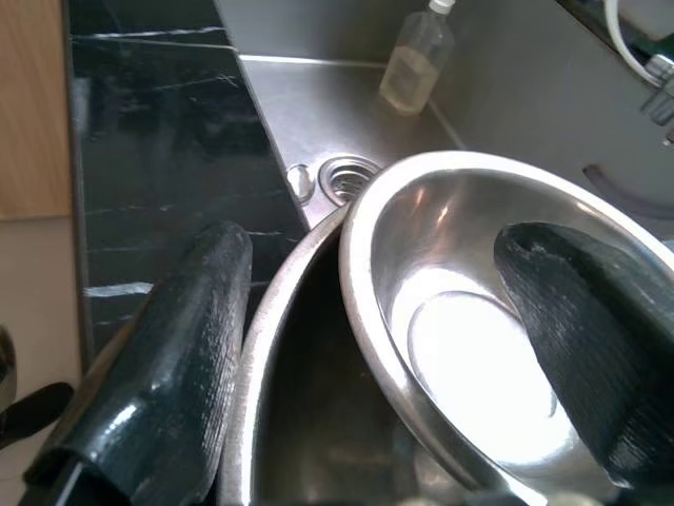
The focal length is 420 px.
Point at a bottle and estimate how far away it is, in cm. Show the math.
Pixel: (424, 44)
Endpoints: (396, 43), (444, 64)
Size in pixels = √((444 - 396)² + (64 - 43)²) = 52 px
True size ≈ 8.0 cm
Distance = focal length · true size / size in pixels = 420 · 8.0 / 52 = 64.6 cm
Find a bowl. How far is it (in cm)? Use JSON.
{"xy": [436, 324], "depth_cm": 15.5}
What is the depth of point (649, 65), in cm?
41.1
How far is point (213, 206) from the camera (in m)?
0.166
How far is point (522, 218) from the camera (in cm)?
15.8
